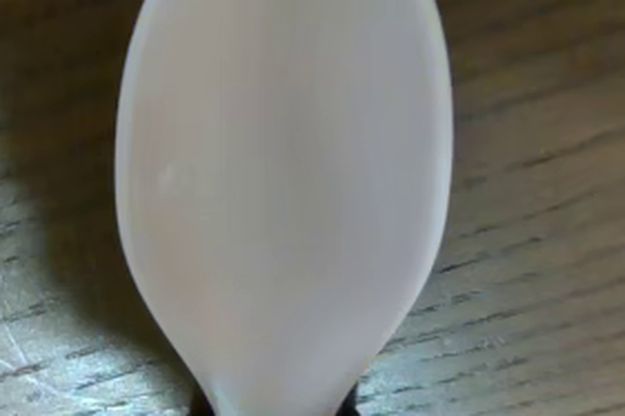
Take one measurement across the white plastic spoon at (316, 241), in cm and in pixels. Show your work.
Actual size ≈ 3.5 cm
Endpoints: (123, 241), (439, 241)
Size in the image = 439 - 123 = 316 px
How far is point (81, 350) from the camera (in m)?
0.090
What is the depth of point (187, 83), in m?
0.072
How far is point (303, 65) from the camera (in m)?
0.071
